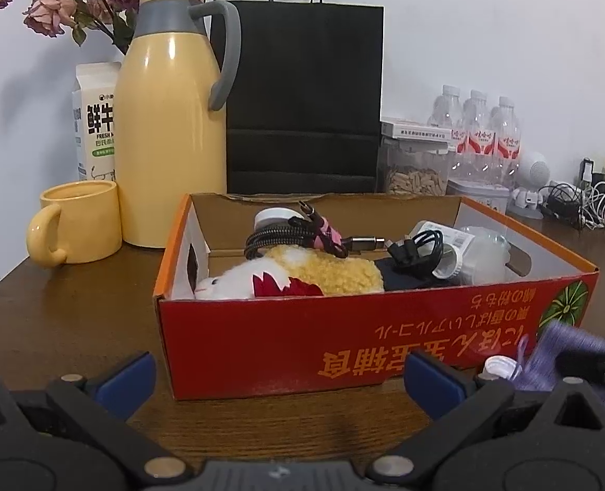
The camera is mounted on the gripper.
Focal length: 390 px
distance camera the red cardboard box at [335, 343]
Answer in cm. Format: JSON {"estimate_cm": 21.3}
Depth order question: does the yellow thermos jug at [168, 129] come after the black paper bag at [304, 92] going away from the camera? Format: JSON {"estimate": false}
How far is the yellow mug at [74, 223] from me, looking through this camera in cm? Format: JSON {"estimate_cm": 36.9}
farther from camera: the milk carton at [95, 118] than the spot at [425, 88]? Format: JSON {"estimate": false}
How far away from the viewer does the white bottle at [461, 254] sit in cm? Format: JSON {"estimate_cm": 30.5}
